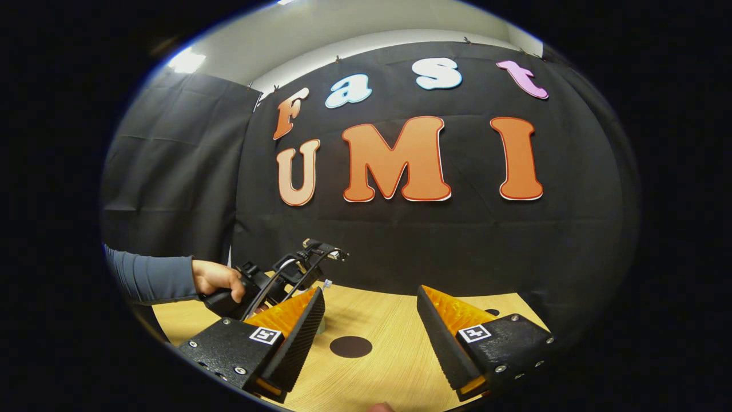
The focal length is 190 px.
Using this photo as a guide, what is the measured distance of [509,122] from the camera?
0.39m

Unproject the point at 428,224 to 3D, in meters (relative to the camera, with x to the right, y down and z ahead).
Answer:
(0.186, 0.048, 0.547)

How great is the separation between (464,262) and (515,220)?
0.22 meters

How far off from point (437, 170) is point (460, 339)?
52.0 cm

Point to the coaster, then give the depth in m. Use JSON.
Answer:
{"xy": [350, 347], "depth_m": 0.325}

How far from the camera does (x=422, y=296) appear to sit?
125 mm

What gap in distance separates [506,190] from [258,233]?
3.756 ft

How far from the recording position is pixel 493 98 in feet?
1.31

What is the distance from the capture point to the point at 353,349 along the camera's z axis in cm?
31.2

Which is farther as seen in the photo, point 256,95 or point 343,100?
point 256,95

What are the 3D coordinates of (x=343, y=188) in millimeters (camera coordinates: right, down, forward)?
(-93, -95, 673)

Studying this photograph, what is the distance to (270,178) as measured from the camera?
2.886ft

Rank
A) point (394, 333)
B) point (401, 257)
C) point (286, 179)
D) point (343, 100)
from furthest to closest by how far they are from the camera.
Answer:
point (286, 179) > point (343, 100) > point (401, 257) > point (394, 333)

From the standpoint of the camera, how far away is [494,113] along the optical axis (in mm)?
407

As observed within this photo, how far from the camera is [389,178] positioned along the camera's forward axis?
1.909 ft

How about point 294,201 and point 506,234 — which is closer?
point 506,234

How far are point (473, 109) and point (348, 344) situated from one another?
0.85 m

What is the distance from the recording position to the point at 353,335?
380 mm
